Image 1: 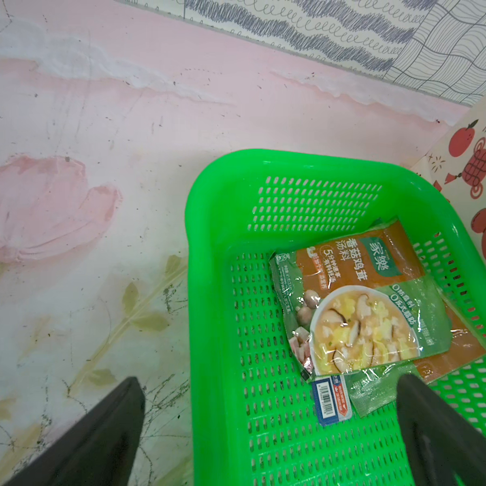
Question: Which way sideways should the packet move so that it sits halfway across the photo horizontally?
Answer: left

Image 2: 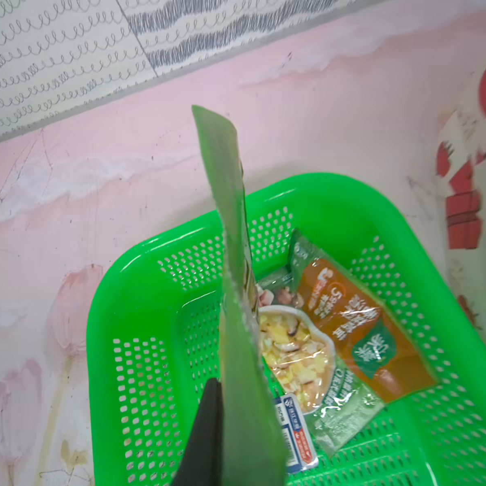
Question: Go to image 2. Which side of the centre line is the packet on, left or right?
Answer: right

